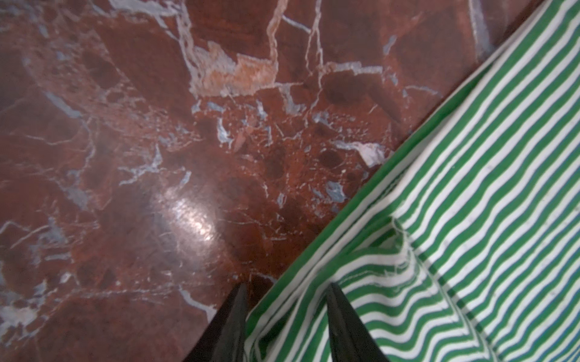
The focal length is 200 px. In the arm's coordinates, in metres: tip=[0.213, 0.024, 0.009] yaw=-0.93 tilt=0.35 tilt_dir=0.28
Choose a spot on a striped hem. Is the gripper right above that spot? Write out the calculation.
Striped hem: pixel (313, 282)
Spot straight below the gripper: (287, 296)
Gap right in the image ≈ 0.012 m
Gap up in the image ≈ 0.006 m
Image right, in the arm's axes = (cos(yaw), sin(yaw)) = (cos(-0.93), sin(-0.93)) = (0.598, -0.802)
Image up, in the arm's axes = (-sin(yaw), cos(yaw)) = (0.802, 0.598)
Move = gap right × image right + gap up × image up = 0.012 × (0.598, -0.802) + 0.006 × (0.802, 0.598) = (0.012, -0.006) m
Target = tip + move = (0.213, 0.024) + (0.012, -0.006) = (0.225, 0.018) m
Length of the move = √(0.012² + (-0.006)²) = 0.013 m
Lined up (within 0.02 m)? 0.013 < 0.02, so yes
